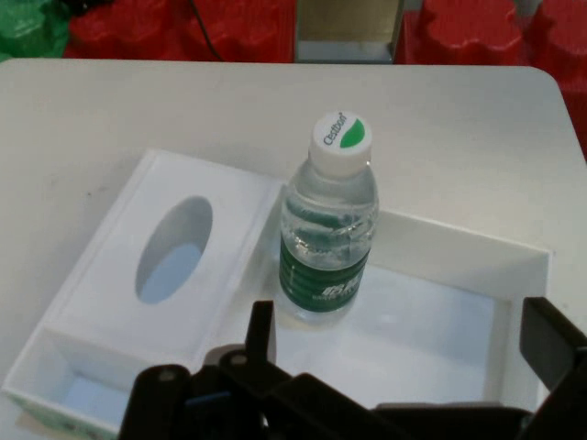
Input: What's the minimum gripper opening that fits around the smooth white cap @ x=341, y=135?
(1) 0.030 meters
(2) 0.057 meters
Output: 1
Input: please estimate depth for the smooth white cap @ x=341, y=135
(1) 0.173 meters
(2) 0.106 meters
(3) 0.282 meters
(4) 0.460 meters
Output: 3
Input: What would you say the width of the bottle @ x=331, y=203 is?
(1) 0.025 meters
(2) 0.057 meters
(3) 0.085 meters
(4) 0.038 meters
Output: 2
